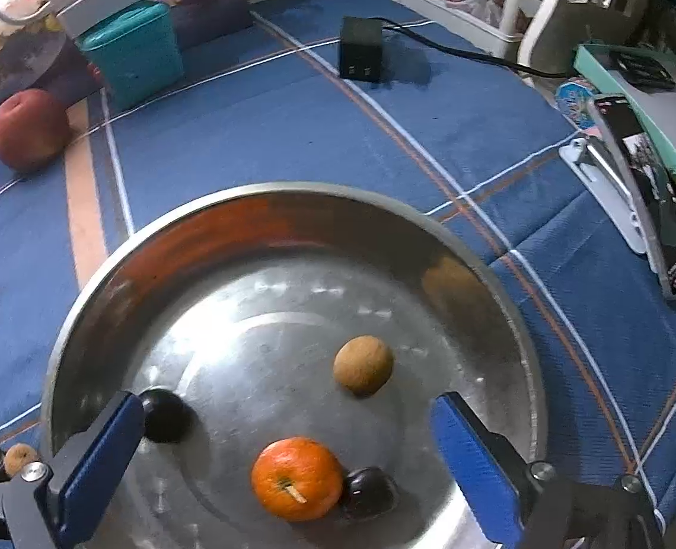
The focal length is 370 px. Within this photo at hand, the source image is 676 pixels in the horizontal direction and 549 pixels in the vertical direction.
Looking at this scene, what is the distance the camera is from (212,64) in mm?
294

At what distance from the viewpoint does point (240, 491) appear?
142 millimetres

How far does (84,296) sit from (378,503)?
0.549 ft

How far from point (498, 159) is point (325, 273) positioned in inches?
6.38

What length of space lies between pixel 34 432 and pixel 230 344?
0.443 feet

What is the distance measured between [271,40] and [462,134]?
21.8 cm

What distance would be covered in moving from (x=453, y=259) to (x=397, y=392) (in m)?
0.069

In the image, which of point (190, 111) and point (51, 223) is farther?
point (190, 111)

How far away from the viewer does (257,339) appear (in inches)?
6.97

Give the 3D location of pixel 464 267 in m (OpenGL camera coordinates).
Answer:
(0.060, 0.004, -0.166)

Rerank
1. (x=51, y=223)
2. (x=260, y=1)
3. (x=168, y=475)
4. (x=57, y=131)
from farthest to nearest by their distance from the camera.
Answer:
(x=260, y=1) > (x=57, y=131) > (x=51, y=223) > (x=168, y=475)

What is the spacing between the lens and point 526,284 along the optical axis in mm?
197

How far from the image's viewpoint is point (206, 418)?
0.157 m

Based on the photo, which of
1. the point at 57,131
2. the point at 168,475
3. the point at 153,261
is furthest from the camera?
the point at 57,131

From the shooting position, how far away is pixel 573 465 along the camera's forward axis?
148 millimetres

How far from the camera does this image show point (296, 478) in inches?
4.76

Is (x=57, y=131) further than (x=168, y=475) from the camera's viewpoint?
Yes

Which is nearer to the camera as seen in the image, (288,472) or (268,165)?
(288,472)

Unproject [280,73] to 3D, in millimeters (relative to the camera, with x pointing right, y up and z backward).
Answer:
(-44, 178, -283)

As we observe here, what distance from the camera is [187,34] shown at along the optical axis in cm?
30.4

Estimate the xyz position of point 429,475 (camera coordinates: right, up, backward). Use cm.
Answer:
(4.6, -9.2, -14.8)

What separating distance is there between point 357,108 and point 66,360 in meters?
0.258

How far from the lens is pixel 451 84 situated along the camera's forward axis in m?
0.288
